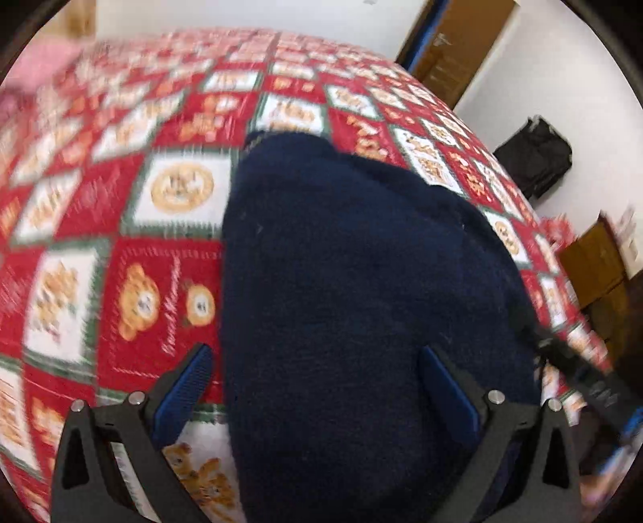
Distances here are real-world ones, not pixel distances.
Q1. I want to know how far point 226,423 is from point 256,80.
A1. 410 mm

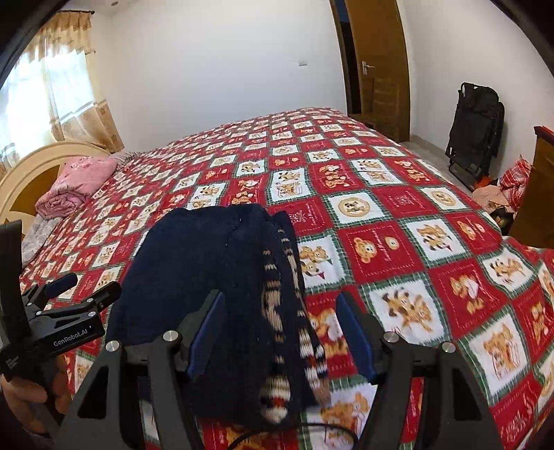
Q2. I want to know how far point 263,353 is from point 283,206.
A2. 264 mm

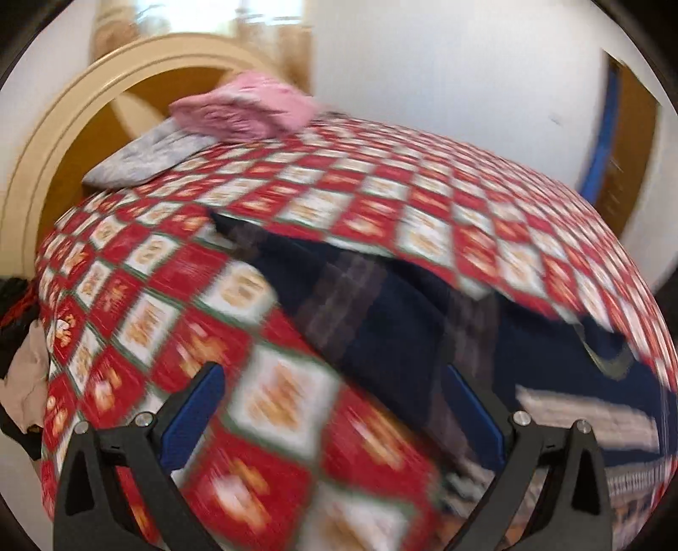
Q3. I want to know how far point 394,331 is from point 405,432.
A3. 93 mm

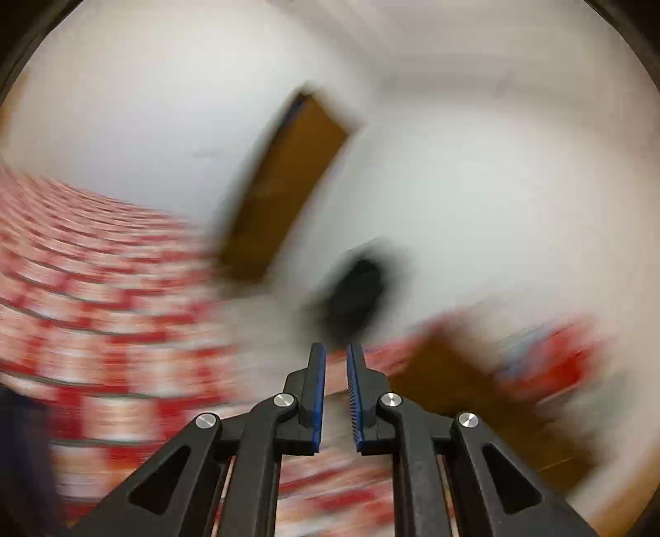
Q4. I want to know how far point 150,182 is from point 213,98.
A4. 881 mm

